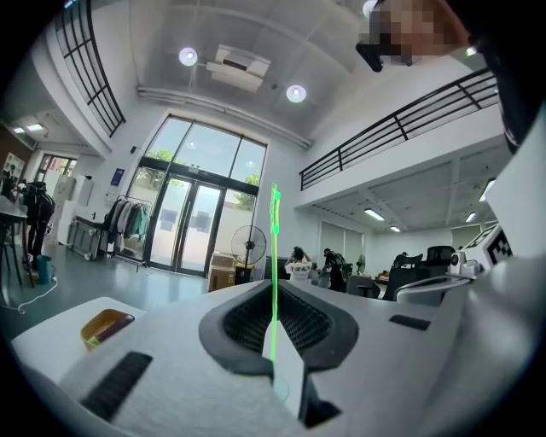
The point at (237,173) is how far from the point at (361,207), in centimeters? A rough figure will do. Close to 422 cm.
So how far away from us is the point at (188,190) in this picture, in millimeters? Its depth is about 3052 mm.
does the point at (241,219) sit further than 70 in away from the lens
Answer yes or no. yes
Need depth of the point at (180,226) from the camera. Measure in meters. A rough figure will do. Approximately 2.85 m.
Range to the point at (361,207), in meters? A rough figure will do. Somewhere near 3.87 m.
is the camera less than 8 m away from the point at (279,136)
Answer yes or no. yes
